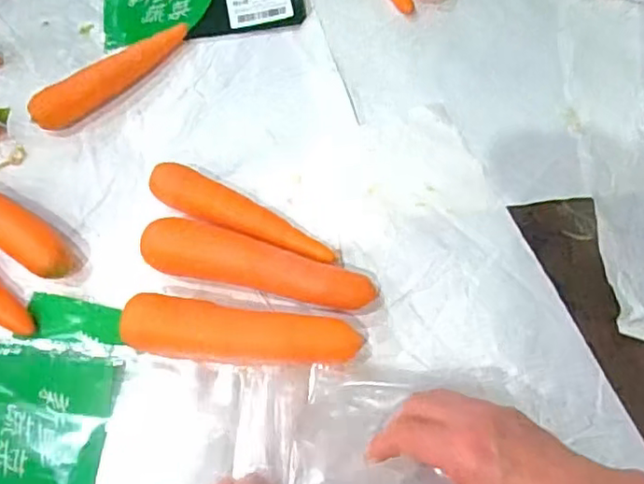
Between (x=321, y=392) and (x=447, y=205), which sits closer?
(x=321, y=392)

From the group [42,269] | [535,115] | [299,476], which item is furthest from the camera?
[535,115]

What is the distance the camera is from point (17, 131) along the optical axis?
1.781 feet

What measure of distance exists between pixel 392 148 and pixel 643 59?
0.250 m

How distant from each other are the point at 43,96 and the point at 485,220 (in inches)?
15.09

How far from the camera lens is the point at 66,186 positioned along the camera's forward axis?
52.1 centimetres

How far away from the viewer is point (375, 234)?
49.6 centimetres

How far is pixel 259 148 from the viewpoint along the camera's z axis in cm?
53.5

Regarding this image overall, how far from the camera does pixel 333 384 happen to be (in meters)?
0.448

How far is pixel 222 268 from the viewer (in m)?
0.446

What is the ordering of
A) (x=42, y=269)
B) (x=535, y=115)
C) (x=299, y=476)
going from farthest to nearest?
1. (x=535, y=115)
2. (x=42, y=269)
3. (x=299, y=476)

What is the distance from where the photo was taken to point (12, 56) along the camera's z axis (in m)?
0.578

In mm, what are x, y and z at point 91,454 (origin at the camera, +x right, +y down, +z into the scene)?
(-161, 148, 433)

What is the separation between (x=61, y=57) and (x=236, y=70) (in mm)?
166

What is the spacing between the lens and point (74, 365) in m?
0.453

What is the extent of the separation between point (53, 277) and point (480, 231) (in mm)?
337

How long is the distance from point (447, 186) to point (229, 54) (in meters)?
0.236

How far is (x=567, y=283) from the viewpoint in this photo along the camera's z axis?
479 millimetres

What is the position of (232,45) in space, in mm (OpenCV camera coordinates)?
(-83, -183, 578)

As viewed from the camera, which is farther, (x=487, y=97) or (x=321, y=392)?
(x=487, y=97)

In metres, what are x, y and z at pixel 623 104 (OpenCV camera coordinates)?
(0.266, -0.121, 0.546)

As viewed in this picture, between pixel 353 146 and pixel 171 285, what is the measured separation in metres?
0.191

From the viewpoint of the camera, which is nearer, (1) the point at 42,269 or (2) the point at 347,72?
(1) the point at 42,269
